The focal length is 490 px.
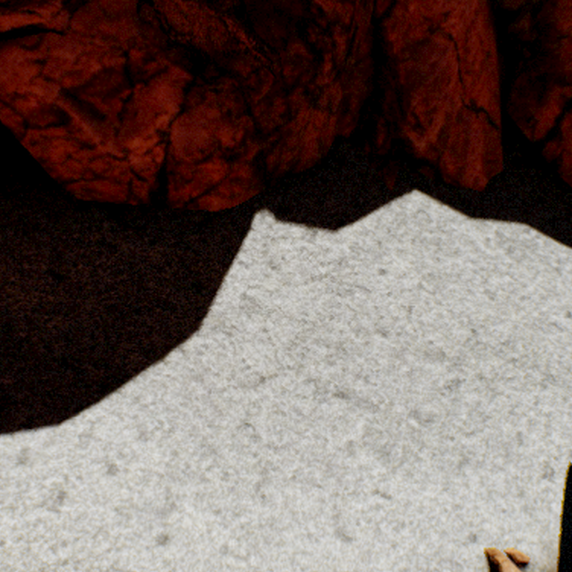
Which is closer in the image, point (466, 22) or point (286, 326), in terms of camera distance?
point (286, 326)

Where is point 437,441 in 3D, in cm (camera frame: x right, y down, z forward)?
(260, 272, 853)

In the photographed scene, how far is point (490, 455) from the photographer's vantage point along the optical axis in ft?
29.1

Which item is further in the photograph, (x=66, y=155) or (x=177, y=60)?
(x=177, y=60)

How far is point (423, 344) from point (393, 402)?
1.40m

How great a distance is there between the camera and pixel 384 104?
10.7 m

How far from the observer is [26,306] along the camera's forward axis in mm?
7549

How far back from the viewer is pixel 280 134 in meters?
9.11

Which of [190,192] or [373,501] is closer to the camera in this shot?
[373,501]

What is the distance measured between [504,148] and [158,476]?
446 inches

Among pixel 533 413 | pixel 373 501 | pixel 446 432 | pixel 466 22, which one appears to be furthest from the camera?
pixel 466 22

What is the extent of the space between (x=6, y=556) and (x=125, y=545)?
4.71ft

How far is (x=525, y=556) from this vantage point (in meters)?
8.08

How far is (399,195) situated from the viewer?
10.6m

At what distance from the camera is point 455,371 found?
9.40m

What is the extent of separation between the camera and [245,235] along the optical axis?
899 cm

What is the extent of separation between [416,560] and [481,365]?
13.1 ft

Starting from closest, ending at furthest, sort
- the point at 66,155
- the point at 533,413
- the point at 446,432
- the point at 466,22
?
the point at 66,155
the point at 446,432
the point at 533,413
the point at 466,22

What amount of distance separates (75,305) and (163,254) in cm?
169

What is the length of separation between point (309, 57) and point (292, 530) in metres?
8.07

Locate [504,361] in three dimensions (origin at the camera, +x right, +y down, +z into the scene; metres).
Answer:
(4.37, 1.54, 10.05)

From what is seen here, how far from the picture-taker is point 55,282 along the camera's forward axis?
7.79 meters

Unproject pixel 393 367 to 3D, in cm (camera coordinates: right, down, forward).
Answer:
(191, 149, 887)
